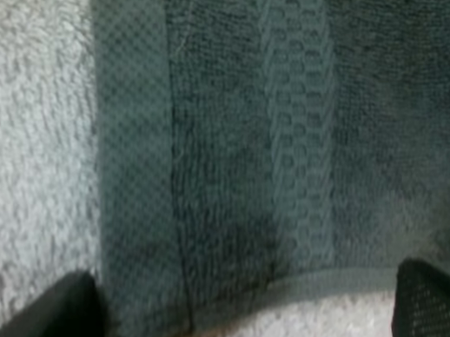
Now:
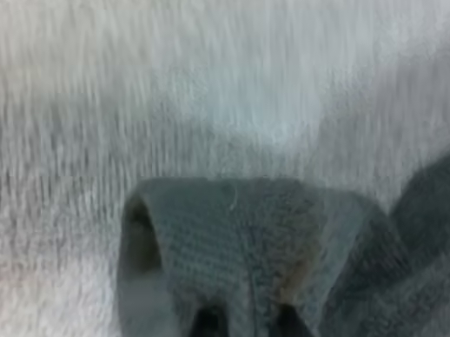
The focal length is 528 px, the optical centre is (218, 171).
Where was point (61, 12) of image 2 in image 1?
out of view
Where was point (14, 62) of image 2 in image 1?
out of view
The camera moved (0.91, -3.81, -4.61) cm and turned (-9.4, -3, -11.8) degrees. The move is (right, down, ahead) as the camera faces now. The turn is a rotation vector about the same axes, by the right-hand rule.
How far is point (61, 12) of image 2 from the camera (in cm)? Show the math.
Match in image 1: out of view, so can't triangulate
Estimated depth ≈ 13.7 cm
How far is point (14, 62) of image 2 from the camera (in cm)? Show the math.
Match in image 1: out of view, so can't triangulate
Estimated depth ≈ 13.4 cm
